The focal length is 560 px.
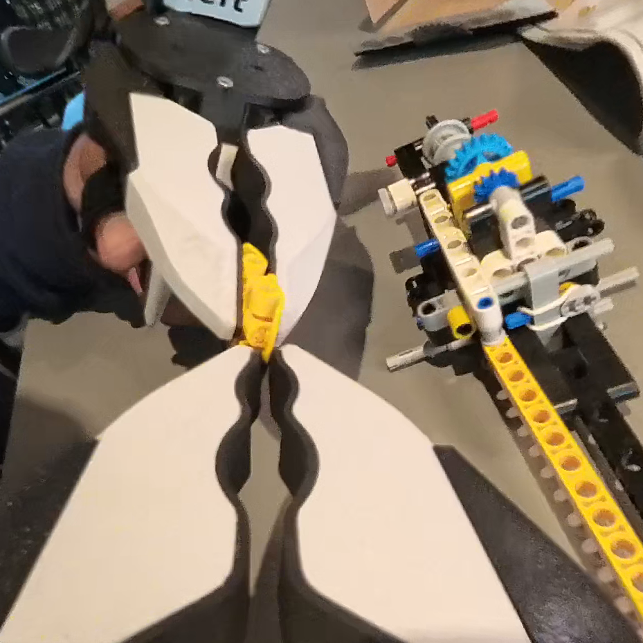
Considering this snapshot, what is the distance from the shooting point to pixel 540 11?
1.123ft

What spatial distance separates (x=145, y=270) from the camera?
226 mm

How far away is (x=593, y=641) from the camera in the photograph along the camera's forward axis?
0.214 ft

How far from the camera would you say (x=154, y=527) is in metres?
0.074

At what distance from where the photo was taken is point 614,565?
0.126m

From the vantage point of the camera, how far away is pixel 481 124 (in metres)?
0.248

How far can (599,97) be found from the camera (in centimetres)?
29.0

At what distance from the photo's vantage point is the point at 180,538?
0.073 m

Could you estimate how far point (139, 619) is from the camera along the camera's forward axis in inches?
2.40
